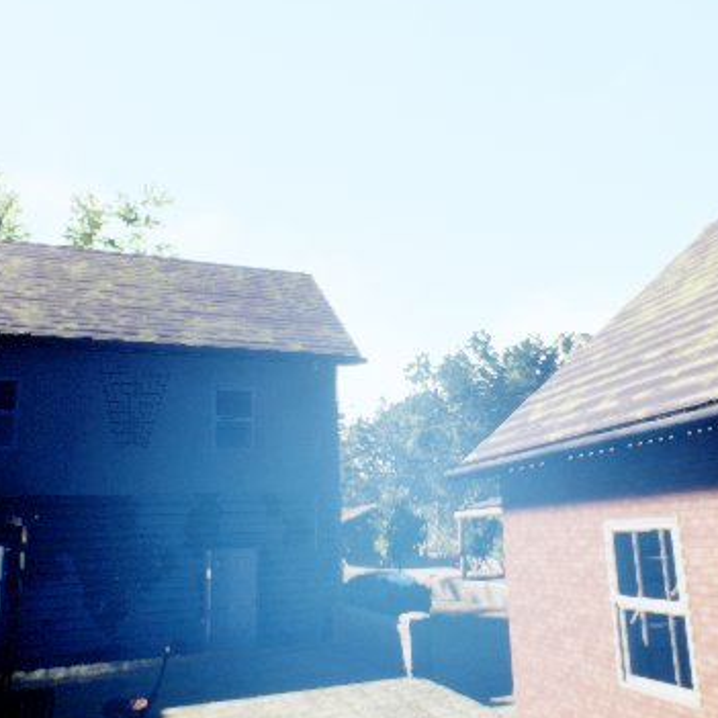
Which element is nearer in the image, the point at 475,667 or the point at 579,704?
the point at 579,704

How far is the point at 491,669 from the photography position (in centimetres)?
1322

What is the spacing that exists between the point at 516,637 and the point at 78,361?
1164 cm

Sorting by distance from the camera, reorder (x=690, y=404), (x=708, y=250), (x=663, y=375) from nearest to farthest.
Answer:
(x=690, y=404) → (x=663, y=375) → (x=708, y=250)

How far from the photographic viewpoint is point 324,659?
12784mm

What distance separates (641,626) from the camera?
8525 mm

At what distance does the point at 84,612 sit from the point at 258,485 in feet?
14.6

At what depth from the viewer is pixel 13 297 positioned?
54.8ft

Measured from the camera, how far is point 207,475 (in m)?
15.5

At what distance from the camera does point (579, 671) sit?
6.65m

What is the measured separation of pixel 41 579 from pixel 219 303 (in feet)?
27.3

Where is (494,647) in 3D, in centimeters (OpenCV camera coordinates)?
(341, 728, 1579)

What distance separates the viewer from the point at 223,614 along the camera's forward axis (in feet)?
48.0

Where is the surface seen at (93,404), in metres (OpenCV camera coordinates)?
(-5.90, 1.07, 15.21)

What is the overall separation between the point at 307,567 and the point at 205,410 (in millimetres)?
4494

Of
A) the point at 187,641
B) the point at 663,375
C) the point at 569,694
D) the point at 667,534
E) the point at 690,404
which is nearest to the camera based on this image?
the point at 690,404

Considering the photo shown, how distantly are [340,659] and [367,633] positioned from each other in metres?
0.74

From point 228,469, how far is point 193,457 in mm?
841

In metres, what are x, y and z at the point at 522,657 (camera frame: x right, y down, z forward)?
(2.03, 3.69, 7.71)

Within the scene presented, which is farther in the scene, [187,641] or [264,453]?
[264,453]

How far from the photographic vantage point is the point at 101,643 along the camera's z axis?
14.0 metres

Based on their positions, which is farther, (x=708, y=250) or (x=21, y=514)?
(x=21, y=514)

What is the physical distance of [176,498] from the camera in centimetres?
1518
